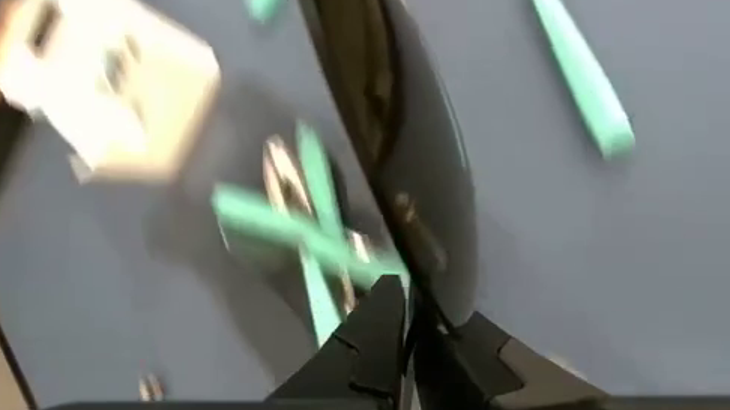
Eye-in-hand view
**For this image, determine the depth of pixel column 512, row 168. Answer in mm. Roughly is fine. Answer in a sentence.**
In this image, the depth of pixel column 512, row 168 is roughly 292 mm.

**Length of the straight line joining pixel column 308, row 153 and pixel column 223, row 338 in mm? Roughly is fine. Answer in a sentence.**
The segment joining pixel column 308, row 153 and pixel column 223, row 338 has a length of 169 mm.

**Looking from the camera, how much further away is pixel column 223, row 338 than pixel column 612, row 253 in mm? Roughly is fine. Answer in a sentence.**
The additional distance from the camera to pixel column 223, row 338, beyond pixel column 612, row 253, is 140 mm.

